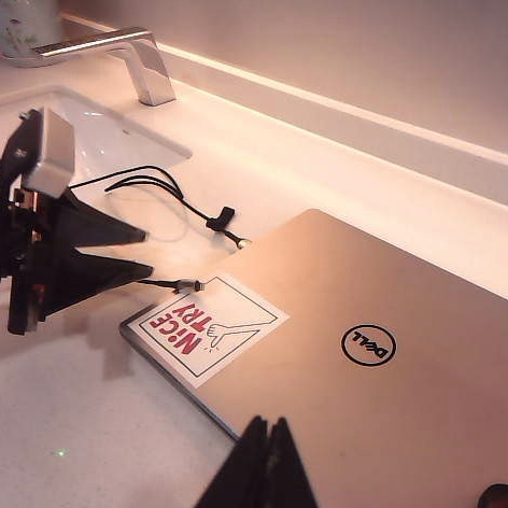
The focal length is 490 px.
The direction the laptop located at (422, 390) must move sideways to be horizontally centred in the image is left.
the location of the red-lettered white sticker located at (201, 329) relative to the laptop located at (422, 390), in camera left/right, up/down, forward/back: 160 mm left, 33 mm up and 47 mm forward
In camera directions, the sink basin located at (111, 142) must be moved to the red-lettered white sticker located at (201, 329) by 204 mm right, 214 mm down and 323 mm back.
